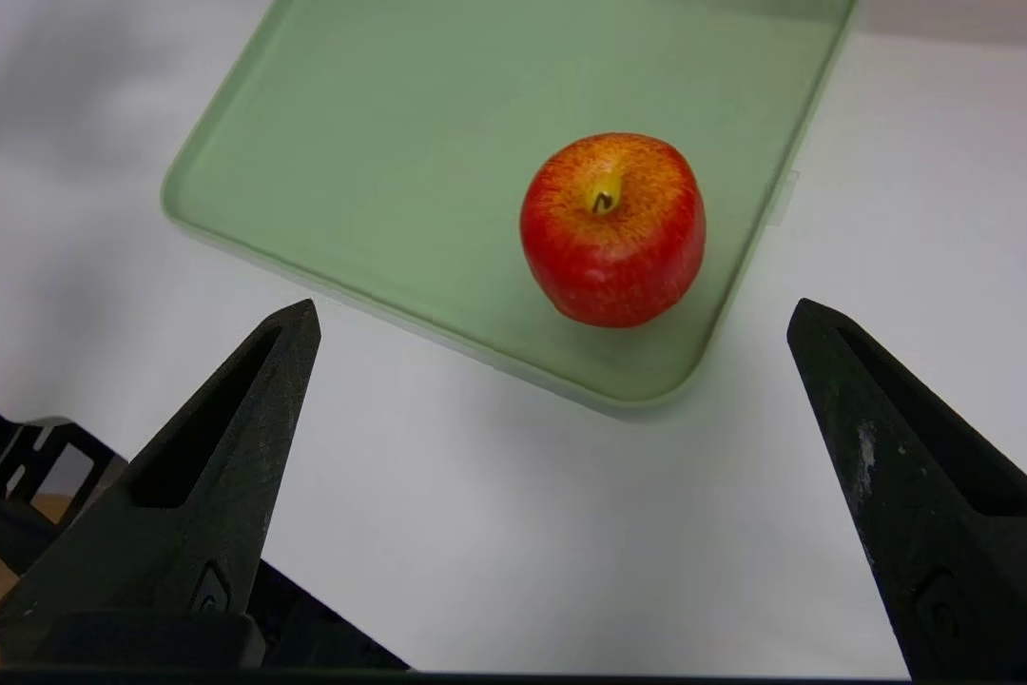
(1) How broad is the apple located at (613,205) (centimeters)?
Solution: A grasp on the apple located at (613,205) requires a jaw opening of about 7.3cm.
